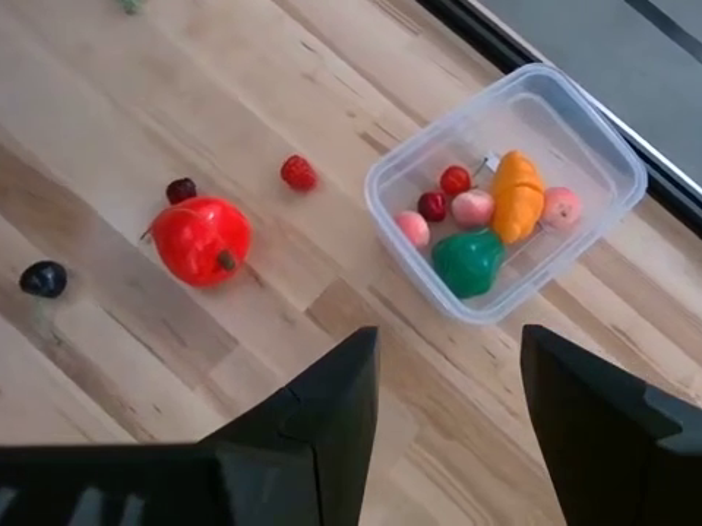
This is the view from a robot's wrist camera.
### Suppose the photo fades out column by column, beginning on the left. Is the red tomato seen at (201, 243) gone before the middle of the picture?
Yes.

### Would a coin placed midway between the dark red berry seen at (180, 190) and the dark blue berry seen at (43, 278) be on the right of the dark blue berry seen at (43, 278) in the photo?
Yes.

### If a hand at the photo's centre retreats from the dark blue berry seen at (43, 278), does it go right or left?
Right.

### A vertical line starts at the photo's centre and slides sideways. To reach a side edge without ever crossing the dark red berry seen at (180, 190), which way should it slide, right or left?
Right.

